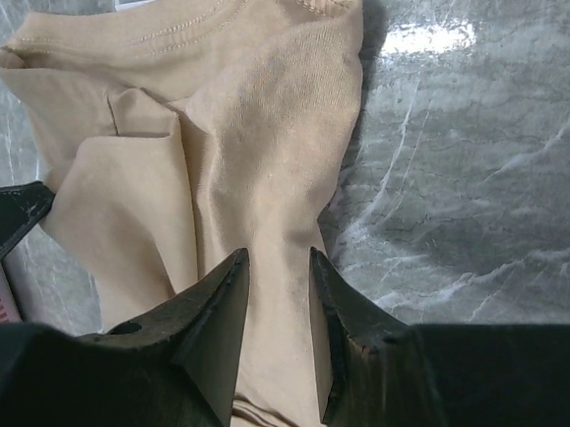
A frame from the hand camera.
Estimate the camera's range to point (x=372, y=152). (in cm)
~14.9 cm.
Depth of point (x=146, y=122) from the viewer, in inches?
~8.1 in.
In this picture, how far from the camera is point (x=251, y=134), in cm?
~15.4 cm.
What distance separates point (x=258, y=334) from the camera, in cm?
~21.3 cm.
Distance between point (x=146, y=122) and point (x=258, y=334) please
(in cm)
~12.9 cm.
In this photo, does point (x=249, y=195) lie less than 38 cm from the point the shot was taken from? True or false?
True.
